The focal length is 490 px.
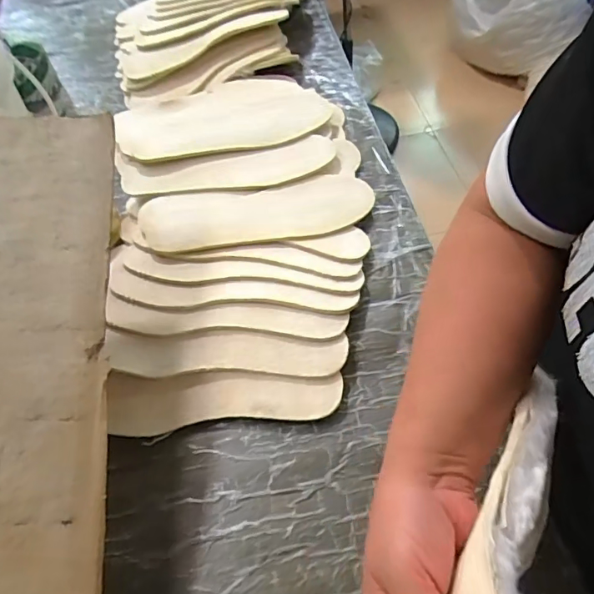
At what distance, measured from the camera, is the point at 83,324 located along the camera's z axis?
1.255ft

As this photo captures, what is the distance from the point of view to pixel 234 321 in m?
0.505

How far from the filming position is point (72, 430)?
1.164ft

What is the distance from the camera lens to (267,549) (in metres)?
0.414

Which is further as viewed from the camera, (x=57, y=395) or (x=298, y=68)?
(x=298, y=68)

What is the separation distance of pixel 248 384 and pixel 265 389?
19mm

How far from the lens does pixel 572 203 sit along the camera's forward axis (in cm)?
28.8

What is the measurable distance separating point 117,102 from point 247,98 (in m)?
0.232

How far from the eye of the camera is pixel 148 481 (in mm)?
455

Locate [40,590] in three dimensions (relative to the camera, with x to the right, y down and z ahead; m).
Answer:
(-0.164, 0.188, 0.316)

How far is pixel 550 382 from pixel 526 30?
192.1 centimetres

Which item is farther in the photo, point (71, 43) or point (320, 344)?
point (71, 43)

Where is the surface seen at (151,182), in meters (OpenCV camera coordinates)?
(-0.180, -0.142, 0.611)

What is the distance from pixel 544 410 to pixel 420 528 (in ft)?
0.384

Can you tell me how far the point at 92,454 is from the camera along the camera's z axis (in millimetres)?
350

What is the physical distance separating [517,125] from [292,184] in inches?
12.78

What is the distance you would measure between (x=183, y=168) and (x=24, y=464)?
0.393 m

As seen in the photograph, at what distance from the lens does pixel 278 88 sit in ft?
2.346

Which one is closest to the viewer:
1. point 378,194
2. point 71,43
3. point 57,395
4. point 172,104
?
point 57,395

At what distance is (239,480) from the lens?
1.476ft

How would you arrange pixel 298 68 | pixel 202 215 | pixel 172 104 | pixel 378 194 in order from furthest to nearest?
pixel 298 68 → pixel 172 104 → pixel 378 194 → pixel 202 215

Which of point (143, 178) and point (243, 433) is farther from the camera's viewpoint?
point (143, 178)

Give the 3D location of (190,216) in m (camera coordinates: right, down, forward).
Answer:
(-0.123, -0.093, 0.572)
